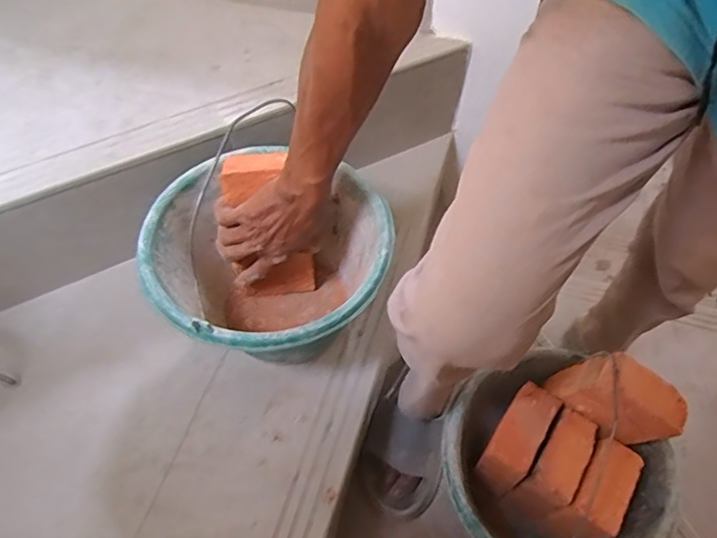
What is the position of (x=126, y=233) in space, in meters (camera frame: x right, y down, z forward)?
(-0.315, -0.048, 0.726)

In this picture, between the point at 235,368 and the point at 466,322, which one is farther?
the point at 235,368

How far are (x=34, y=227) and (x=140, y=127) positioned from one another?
174mm

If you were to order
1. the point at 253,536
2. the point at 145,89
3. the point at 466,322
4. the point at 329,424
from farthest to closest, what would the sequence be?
the point at 145,89 → the point at 329,424 → the point at 253,536 → the point at 466,322

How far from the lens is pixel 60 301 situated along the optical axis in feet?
2.448

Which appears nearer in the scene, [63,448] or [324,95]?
[324,95]

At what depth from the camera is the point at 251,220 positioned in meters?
0.588

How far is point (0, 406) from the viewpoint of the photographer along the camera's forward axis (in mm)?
655

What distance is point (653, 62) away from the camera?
1.108 ft

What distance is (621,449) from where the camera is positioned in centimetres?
59.2

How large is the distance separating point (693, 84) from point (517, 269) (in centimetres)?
18.2

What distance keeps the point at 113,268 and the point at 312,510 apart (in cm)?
44.0

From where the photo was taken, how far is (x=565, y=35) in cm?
34.7

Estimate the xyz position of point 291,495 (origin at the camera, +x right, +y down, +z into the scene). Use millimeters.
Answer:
(-75, 257, 597)

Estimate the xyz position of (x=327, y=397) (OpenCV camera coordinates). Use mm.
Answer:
(-38, 162, 658)

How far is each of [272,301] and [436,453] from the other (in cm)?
31.3

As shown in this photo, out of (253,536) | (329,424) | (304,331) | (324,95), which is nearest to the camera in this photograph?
(324,95)

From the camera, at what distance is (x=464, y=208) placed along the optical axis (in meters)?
0.372

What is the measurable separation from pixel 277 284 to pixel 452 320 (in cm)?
37.0

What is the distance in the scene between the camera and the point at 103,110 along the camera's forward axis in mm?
684

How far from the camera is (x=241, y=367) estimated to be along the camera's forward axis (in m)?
0.679

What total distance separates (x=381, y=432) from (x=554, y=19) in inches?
23.29

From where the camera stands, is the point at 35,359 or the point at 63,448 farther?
the point at 35,359
